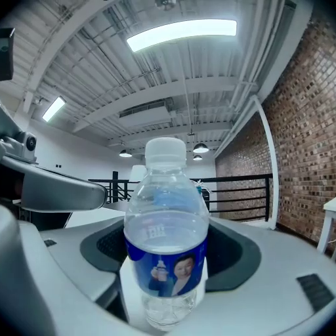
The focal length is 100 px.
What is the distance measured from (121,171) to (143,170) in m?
4.452

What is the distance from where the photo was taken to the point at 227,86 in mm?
1329

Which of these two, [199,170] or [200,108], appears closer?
[200,108]

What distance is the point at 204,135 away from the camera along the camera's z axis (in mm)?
3928

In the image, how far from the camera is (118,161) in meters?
4.650

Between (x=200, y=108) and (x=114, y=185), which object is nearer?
(x=200, y=108)

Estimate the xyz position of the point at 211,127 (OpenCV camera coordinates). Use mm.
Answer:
(1422, -1340, 2981)

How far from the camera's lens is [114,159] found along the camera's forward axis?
175.13 inches

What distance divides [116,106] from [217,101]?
242.9cm

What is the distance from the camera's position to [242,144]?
2354 mm

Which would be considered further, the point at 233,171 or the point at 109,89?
the point at 233,171

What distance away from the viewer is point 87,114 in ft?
7.259

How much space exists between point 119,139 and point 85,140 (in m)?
1.343

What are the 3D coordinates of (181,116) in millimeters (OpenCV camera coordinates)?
(426, -1549, 2789)

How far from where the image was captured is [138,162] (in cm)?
623.2

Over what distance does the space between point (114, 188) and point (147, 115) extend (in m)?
2.602

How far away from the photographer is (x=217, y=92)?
1.741 m

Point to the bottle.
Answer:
[167,243]
